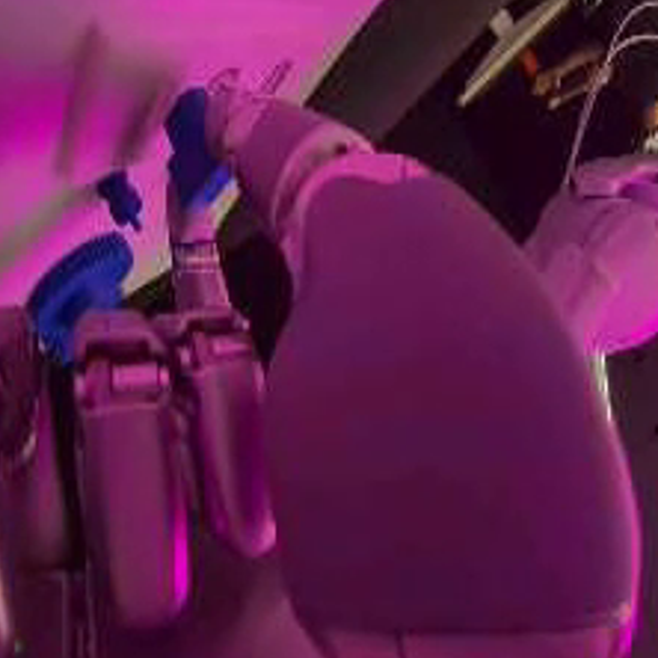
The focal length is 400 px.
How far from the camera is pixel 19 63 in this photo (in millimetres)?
66

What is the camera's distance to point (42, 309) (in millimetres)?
155

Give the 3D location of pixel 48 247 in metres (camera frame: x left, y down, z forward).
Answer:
(0.115, -0.025, 0.138)

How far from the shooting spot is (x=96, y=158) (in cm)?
11.3

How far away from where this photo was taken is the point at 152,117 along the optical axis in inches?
4.79

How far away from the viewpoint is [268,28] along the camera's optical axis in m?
0.129

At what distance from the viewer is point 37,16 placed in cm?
6.1

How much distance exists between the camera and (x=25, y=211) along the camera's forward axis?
10.8cm

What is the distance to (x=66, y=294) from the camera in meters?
0.162

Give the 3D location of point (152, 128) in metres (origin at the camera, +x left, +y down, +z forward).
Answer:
(0.063, -0.057, 0.127)

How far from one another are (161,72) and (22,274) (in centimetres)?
9.3

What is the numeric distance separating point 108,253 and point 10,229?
0.208 feet

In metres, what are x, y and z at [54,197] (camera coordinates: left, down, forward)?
(0.096, -0.035, 0.116)

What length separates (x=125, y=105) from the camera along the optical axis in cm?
10.6

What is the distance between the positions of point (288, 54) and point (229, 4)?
0.061m
